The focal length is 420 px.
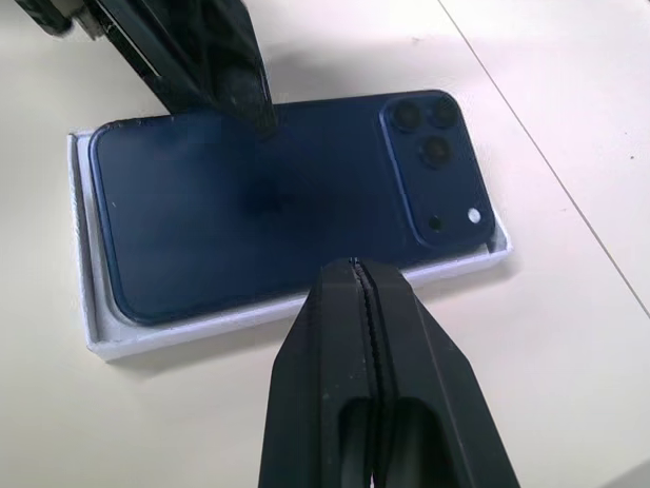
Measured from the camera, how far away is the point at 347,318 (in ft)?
0.23

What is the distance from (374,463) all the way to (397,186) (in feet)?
0.45

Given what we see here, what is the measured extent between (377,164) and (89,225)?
11.7cm

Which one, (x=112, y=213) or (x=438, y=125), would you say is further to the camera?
(x=438, y=125)

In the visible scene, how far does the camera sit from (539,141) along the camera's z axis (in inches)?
10.16

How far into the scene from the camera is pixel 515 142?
253 millimetres

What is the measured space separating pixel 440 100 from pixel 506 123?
0.08 meters

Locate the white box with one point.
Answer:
[89,309]

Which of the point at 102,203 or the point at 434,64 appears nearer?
the point at 102,203

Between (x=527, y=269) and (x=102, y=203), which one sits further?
(x=527, y=269)

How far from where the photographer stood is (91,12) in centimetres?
11.4

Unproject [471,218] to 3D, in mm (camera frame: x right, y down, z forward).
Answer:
(68, -12, 194)

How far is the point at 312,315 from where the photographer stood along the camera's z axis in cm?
7.2

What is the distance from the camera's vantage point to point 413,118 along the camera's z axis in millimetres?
195

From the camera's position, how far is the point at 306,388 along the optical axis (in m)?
0.06

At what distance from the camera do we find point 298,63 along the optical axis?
8.85 inches

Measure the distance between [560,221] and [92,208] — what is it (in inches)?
9.43

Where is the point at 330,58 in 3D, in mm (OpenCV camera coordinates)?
(3, -105, 234)
